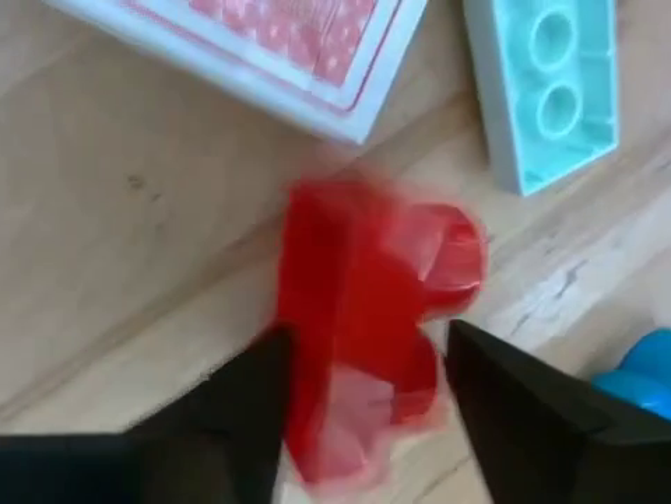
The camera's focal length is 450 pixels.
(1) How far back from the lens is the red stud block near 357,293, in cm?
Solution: 9 cm
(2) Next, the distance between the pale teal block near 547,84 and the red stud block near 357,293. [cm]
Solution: 7 cm
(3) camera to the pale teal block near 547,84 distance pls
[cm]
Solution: 10 cm
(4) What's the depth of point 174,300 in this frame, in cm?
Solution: 10 cm
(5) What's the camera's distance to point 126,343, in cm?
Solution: 10 cm
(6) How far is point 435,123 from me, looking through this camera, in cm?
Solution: 11 cm
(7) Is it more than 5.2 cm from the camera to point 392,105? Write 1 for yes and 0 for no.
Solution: 1
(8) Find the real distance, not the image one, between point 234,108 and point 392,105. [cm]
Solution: 4 cm
